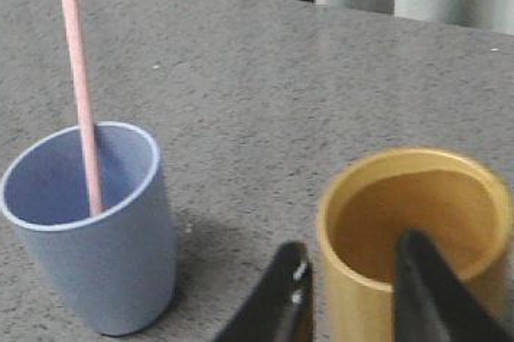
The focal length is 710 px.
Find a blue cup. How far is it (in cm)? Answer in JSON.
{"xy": [110, 263], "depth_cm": 34.7}
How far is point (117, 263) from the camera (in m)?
0.35
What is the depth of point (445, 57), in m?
0.60
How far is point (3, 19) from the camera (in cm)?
69.5
